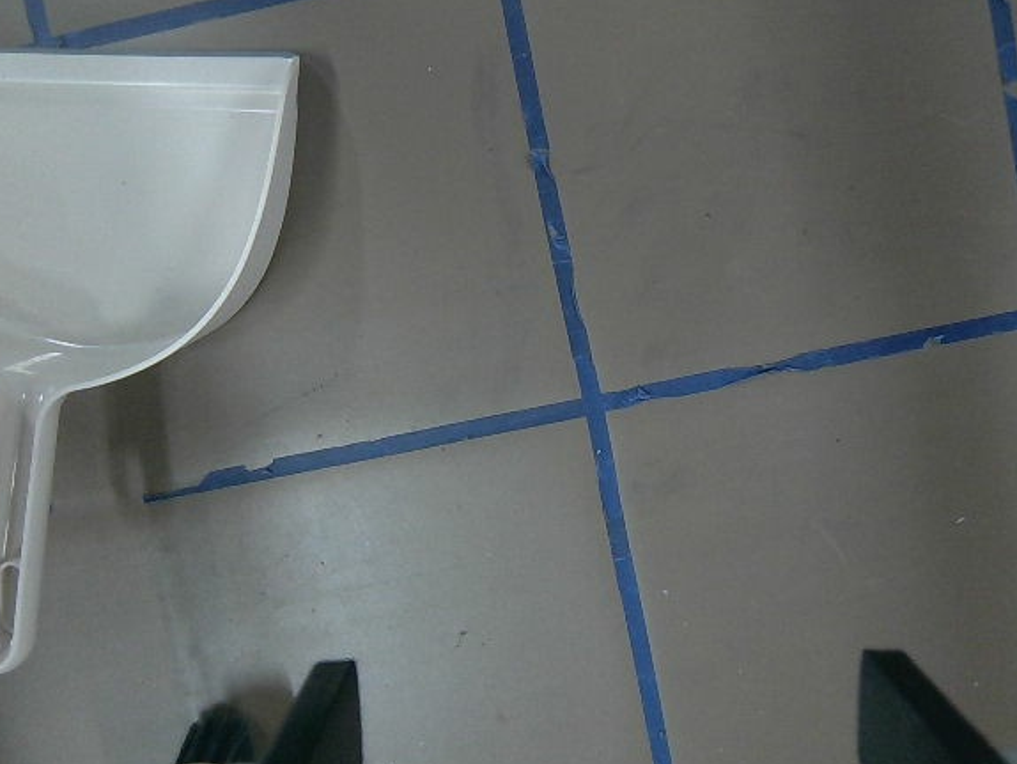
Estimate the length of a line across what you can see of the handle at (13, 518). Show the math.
True span ≈ 12.6 cm
Opposite edges: (7, 670), (19, 392)
Span in pixels = √((19 − 7)² + (670 − 392)²) = 278 px
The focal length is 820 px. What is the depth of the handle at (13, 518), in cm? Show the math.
Depth = focal length × true span ÷ span in pixels = 820 × 12.6 ÷ 278 = 37.2 cm
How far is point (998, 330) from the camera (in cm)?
42.4
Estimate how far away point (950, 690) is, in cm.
44.4
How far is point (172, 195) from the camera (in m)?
0.432
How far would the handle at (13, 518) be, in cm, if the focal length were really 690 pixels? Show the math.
Depth = focal length × true span ÷ span in pixels = 690 × 12.6 ÷ 278 = 31.3 cm
